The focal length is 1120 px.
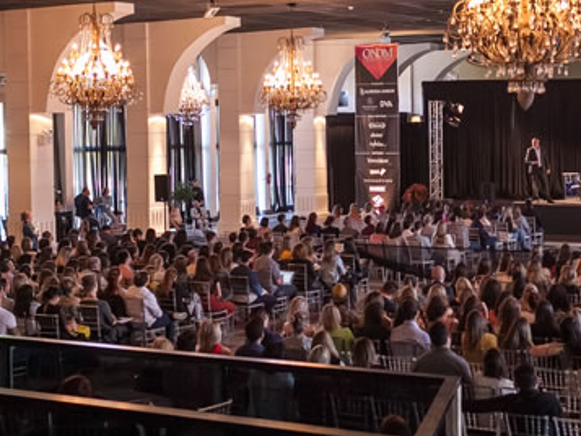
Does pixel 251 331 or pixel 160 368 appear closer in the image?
pixel 160 368

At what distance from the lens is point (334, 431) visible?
11.3 ft

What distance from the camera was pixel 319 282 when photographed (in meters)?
14.8

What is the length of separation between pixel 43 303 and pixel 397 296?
3447mm

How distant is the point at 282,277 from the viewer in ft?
46.3

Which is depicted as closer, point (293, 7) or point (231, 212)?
point (293, 7)

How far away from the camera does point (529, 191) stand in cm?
2967

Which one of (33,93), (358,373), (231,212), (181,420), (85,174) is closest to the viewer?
(181,420)

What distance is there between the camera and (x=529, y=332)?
8897mm

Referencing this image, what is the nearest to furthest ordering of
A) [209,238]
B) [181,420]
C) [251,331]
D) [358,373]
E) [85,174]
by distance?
[181,420] < [358,373] < [251,331] < [209,238] < [85,174]

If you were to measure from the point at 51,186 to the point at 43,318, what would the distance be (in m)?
10.2

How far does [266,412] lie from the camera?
5.11 meters

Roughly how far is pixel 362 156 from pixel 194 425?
2051 centimetres

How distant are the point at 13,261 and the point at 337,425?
9979mm

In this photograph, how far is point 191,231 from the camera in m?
25.1

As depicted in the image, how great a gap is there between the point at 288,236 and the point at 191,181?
14126 millimetres

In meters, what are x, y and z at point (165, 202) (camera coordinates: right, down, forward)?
(-2.48, -0.31, 22.77)

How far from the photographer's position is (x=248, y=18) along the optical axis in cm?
2195

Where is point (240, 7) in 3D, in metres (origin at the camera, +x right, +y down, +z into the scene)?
(-0.88, -3.72, 19.95)

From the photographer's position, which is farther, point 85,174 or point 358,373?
point 85,174

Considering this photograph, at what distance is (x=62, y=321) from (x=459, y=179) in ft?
72.8

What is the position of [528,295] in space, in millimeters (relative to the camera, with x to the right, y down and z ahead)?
(2233, 731, 10439)

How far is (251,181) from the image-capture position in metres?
24.7
